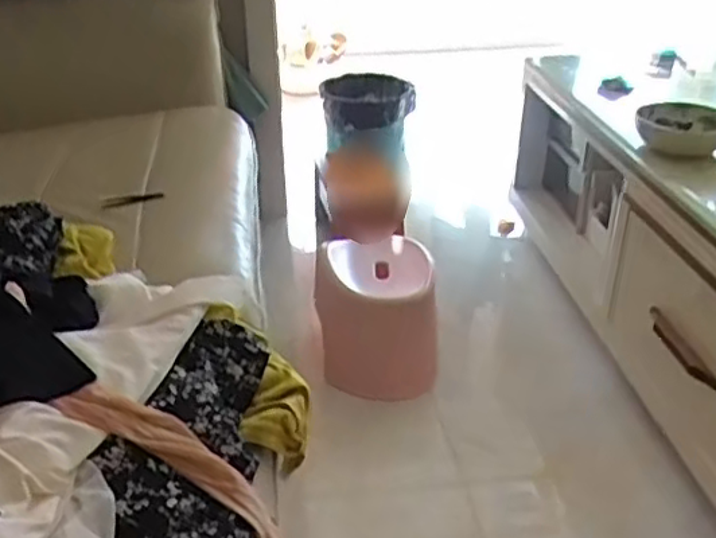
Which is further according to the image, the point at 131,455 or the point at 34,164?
the point at 34,164

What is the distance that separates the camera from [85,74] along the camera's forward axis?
1528mm

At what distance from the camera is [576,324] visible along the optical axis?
140.2cm

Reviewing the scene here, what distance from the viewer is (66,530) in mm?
548

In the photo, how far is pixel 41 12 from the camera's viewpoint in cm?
145.1

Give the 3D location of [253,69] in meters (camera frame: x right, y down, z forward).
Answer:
(-0.245, -0.470, 1.801)

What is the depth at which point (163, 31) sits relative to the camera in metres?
1.456

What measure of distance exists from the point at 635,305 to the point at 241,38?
1.044 meters

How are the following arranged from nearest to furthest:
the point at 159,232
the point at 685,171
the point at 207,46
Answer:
the point at 685,171 < the point at 159,232 < the point at 207,46

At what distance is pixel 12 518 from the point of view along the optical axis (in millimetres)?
523

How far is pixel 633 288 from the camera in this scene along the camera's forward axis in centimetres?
133.3

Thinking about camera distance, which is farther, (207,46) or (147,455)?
(207,46)

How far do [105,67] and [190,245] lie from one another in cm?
40.6

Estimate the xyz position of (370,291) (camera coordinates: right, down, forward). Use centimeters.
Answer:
(2.2, 3.9, 133.8)

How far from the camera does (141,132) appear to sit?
147.5 centimetres

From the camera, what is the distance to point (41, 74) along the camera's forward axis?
154.4 centimetres

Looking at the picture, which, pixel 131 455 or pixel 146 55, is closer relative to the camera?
pixel 131 455

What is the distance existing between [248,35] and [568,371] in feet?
3.410

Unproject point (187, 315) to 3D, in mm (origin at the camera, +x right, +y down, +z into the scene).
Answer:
(-168, 46, 757)

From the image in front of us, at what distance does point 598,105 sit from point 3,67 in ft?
3.812

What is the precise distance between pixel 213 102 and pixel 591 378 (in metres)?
0.944

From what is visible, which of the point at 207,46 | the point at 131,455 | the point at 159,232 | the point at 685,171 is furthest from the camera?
the point at 207,46

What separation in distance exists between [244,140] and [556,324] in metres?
0.702
